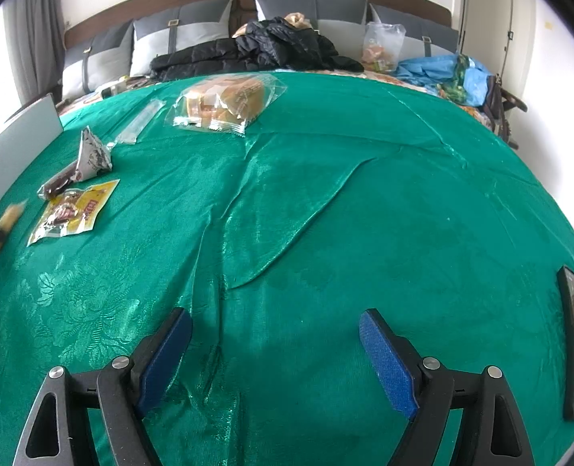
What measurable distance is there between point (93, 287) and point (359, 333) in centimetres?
16.0

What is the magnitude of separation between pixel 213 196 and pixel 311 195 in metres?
0.072

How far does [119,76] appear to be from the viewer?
3.091ft

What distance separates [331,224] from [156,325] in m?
0.121

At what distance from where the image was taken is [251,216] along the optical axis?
0.536ft

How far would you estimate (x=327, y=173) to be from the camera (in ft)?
0.654

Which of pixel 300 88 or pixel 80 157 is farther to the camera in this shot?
pixel 300 88

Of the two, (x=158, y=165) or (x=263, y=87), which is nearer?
(x=158, y=165)

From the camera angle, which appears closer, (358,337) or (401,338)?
(401,338)

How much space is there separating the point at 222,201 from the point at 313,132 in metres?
0.139

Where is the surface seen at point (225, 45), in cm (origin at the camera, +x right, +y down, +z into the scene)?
(-23.6, -77.8, 78.5)

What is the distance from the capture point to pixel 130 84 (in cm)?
80.9

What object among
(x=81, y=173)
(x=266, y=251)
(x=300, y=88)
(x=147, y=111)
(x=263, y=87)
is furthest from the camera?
(x=300, y=88)

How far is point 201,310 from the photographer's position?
4.63 inches

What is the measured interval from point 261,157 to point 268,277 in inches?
4.81

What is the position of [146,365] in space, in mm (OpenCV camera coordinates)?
(-45, 43, 63)

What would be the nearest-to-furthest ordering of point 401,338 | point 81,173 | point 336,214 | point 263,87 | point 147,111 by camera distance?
1. point 401,338
2. point 336,214
3. point 81,173
4. point 263,87
5. point 147,111

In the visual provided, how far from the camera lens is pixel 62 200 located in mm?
175

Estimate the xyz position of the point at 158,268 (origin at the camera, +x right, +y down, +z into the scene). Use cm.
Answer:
(-7.6, 2.1, 13.3)

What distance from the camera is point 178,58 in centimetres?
76.7

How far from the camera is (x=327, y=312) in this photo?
12.0cm

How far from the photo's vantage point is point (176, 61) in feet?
2.524

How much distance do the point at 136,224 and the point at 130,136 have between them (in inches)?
6.93
